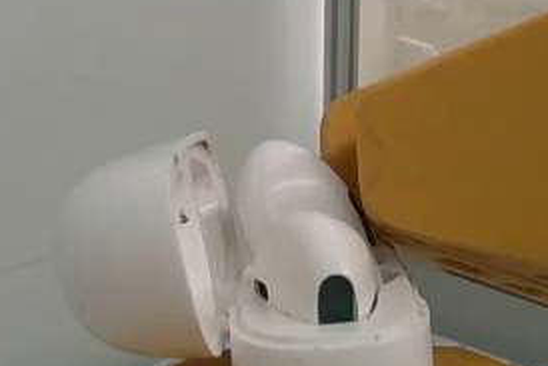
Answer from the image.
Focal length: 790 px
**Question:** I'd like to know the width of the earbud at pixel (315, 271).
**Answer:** Around 0.013 m.

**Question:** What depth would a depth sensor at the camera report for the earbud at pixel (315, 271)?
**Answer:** Around 0.075 m.

